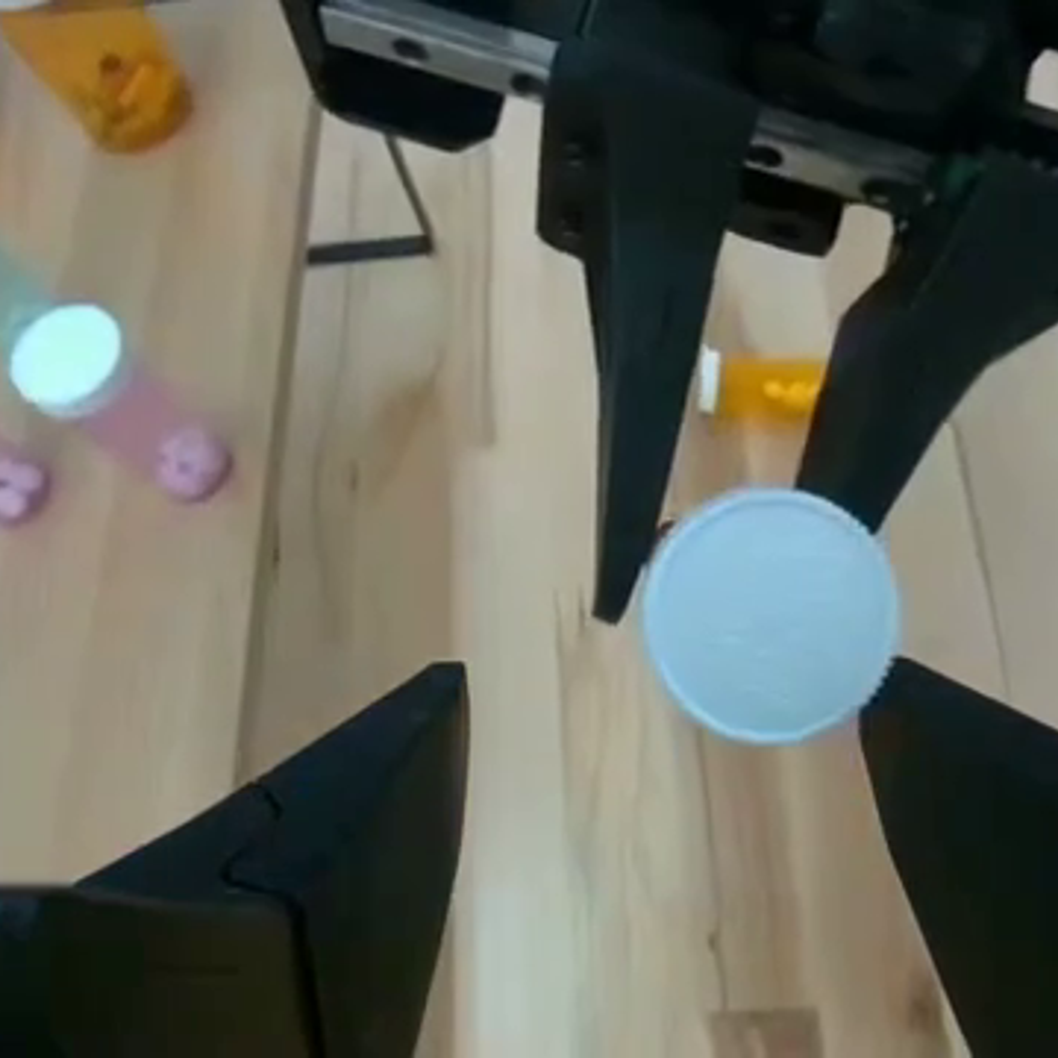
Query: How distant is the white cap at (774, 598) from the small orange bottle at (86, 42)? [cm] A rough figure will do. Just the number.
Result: 29
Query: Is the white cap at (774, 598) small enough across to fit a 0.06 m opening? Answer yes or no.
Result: yes
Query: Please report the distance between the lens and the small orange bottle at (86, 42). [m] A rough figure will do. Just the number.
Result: 0.28
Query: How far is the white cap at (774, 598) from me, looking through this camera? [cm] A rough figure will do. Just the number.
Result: 9
